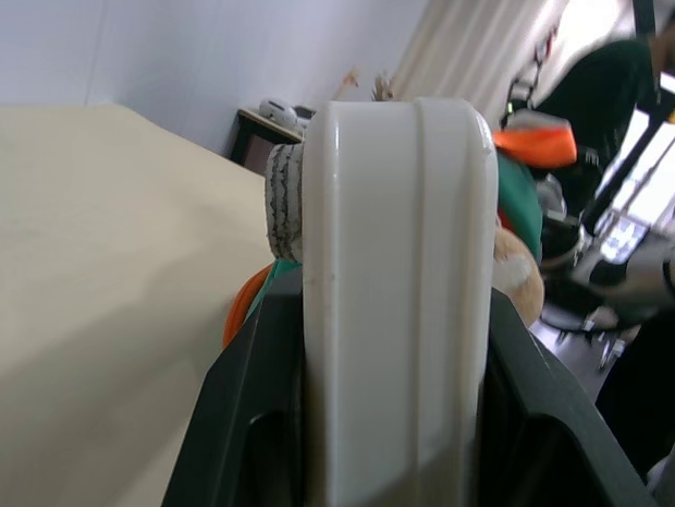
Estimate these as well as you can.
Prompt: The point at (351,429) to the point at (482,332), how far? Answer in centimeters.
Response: Looks like 2.3 cm.

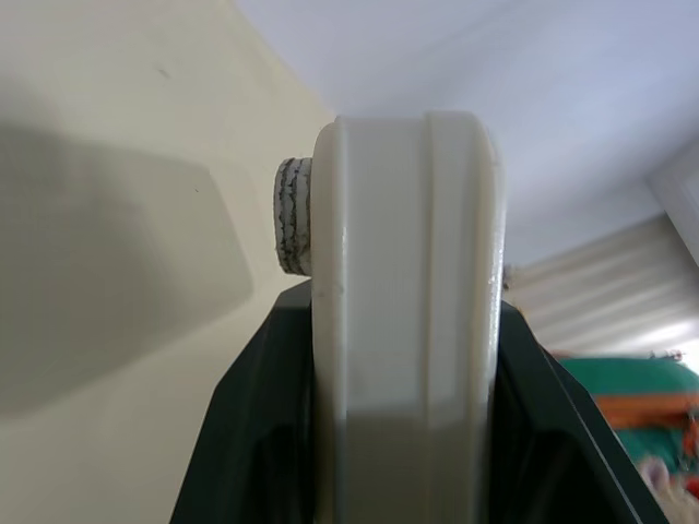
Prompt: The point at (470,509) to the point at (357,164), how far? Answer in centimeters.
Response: Looks like 5.3 cm.

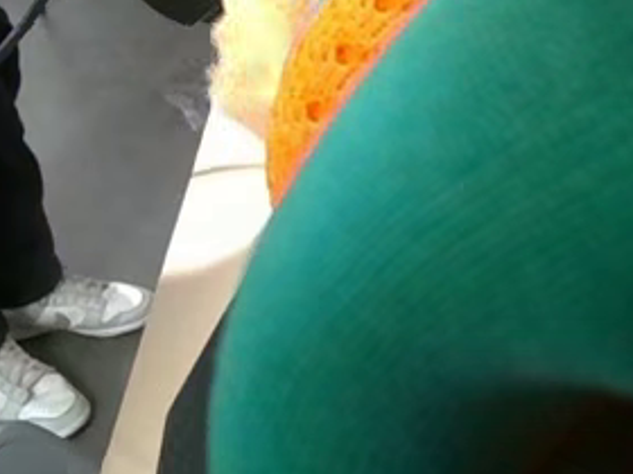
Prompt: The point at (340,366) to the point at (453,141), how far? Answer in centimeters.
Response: Looks like 1.6 cm.

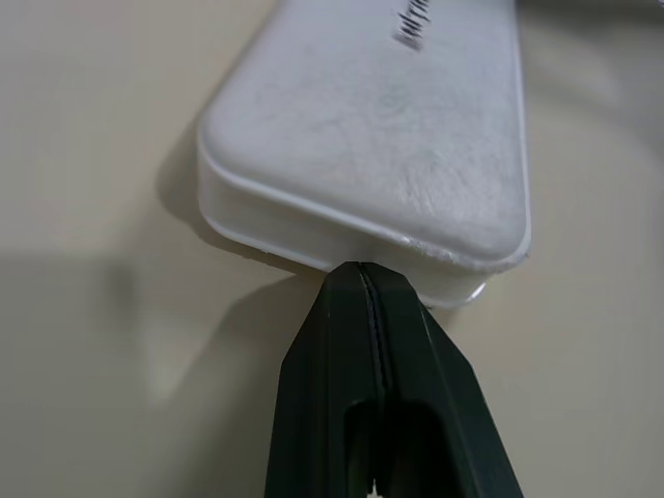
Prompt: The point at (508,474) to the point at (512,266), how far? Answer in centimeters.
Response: Looks like 4.6 cm.

